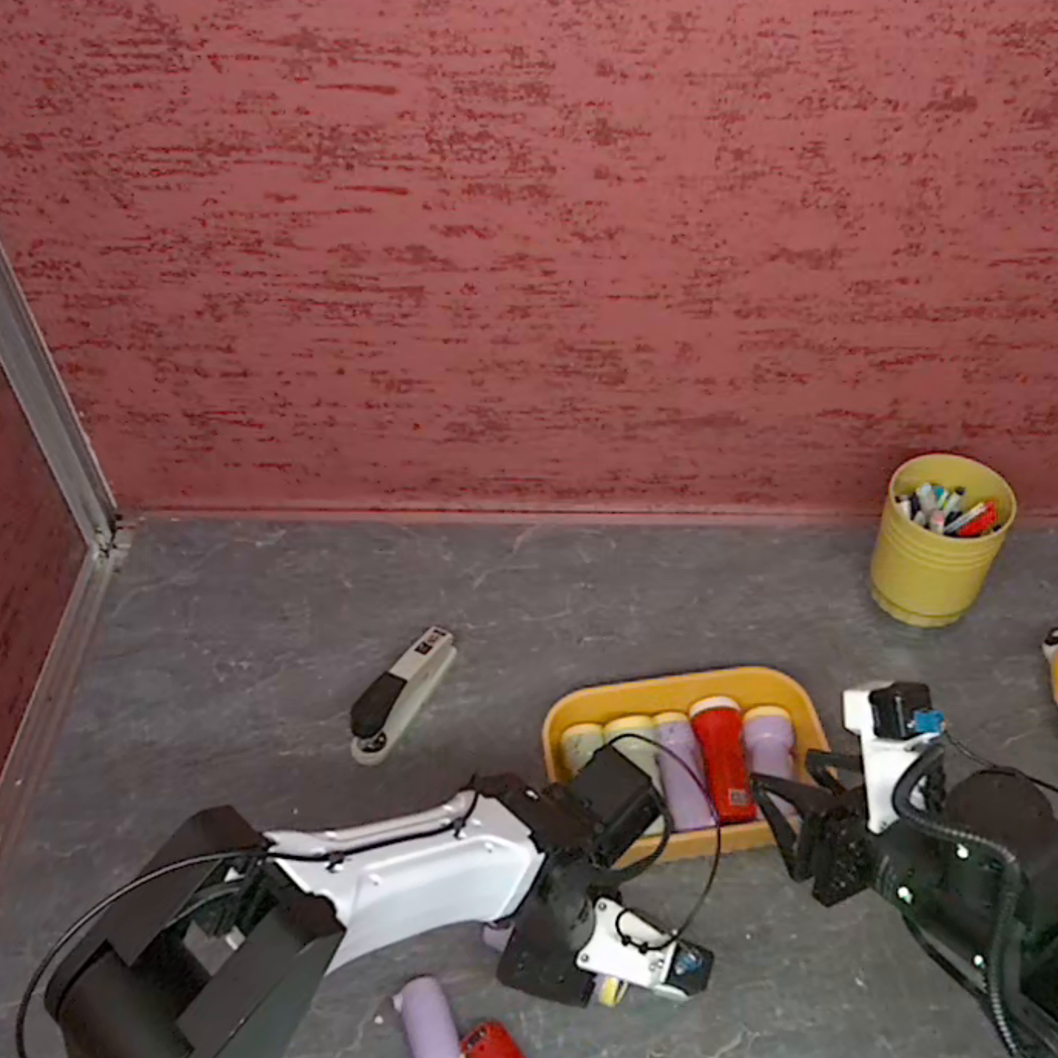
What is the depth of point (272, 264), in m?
1.019
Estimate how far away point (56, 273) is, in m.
1.037
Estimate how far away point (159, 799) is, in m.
1.008
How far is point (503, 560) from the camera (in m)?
1.206
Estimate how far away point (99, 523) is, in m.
1.249
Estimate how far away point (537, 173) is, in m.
0.943
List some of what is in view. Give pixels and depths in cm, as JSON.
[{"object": "yellow pen cup", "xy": [940, 542], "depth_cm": 103.2}, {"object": "pens in cup", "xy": [947, 512], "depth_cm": 110.2}]
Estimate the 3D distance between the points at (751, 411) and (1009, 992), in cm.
68.7
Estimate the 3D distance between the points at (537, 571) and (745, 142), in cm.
47.3
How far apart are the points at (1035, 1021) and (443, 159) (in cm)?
78.1
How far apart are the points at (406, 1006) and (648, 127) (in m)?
0.729
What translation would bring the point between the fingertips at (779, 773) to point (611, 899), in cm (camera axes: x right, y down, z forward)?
-12.1, 9.8, 2.7
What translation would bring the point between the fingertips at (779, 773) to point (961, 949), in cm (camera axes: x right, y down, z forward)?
8.1, 8.4, -14.9
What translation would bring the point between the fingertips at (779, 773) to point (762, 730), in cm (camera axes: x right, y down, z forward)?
2.1, -1.2, 20.9
